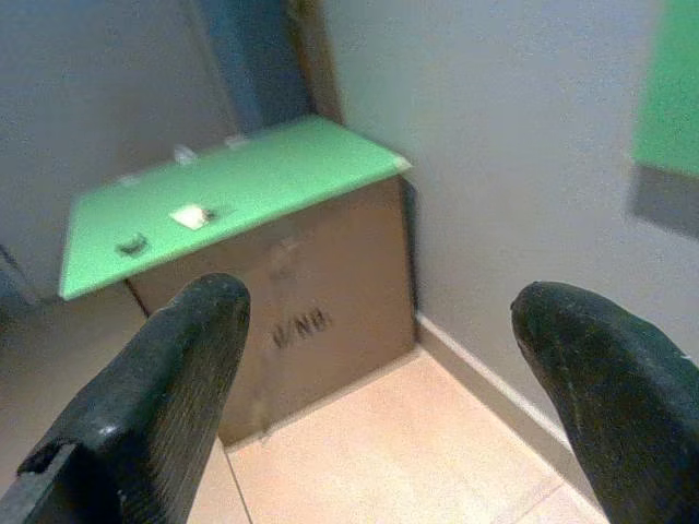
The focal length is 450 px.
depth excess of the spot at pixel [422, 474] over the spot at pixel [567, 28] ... 0.373 metres.
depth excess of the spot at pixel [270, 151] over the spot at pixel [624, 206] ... 0.466 metres.
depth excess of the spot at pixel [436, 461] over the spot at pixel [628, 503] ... 0.770 metres.
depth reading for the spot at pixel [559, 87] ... 0.486 metres.
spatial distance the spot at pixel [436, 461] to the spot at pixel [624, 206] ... 0.586 metres.
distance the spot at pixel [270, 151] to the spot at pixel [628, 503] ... 0.938 metres.
